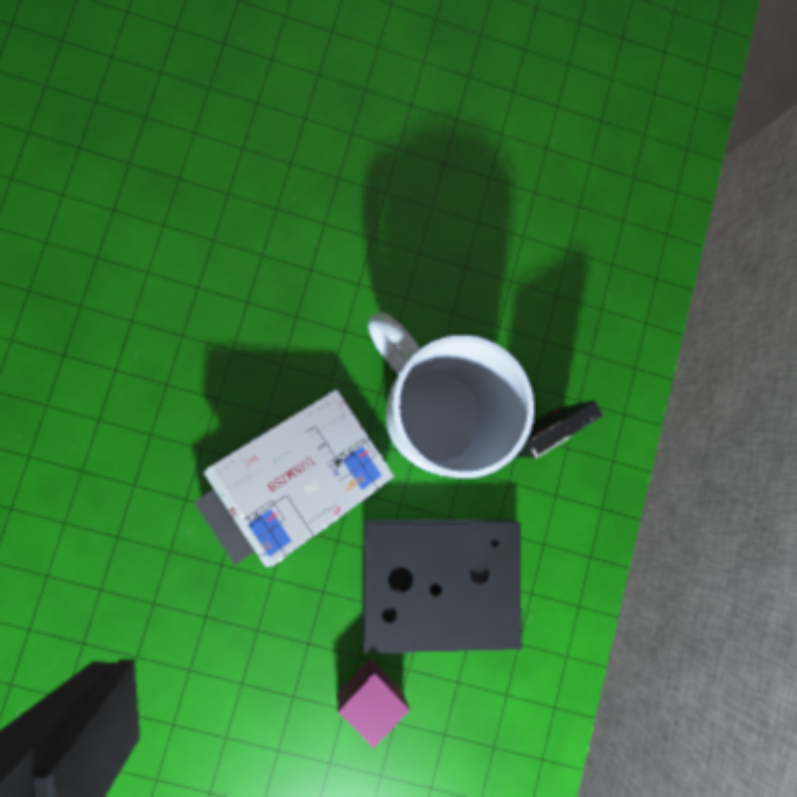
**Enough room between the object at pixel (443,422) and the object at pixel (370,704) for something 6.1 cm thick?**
Yes.

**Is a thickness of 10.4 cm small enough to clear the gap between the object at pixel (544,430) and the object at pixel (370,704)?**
Yes.

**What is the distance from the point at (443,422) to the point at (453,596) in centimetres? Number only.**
11.2

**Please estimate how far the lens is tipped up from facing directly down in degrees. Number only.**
9

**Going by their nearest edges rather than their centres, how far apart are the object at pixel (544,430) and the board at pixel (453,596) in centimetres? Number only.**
4.1

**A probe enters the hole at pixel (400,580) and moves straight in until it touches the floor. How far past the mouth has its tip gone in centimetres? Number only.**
1.2

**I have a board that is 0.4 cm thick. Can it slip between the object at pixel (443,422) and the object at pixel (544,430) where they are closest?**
Yes.

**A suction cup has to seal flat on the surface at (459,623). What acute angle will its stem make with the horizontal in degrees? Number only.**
90

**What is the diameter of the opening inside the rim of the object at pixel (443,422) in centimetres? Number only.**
7.1

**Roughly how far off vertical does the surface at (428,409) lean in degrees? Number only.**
90

